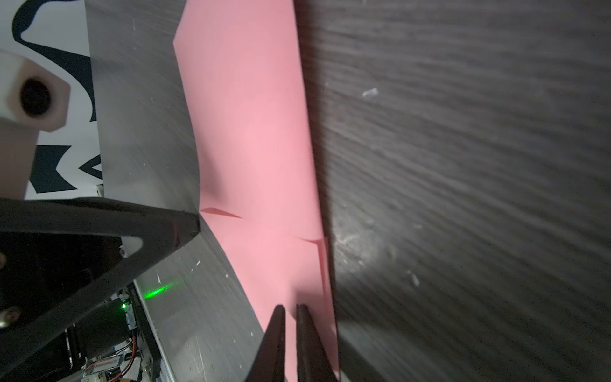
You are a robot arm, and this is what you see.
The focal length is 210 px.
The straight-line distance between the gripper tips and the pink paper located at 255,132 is 75 mm.
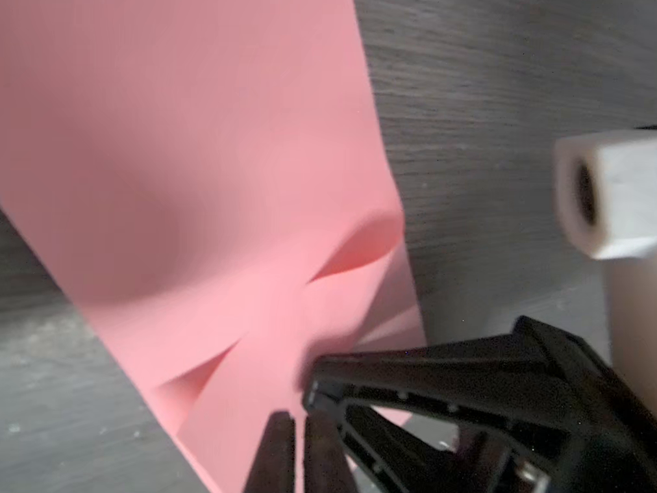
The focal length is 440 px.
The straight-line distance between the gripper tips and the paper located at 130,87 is 82 mm.
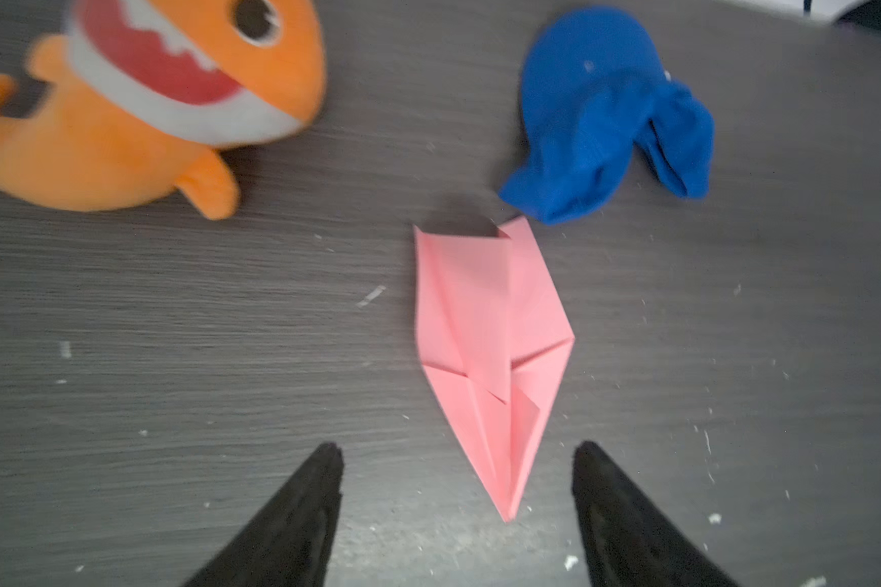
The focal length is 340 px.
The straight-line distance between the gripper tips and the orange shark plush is 226 mm.
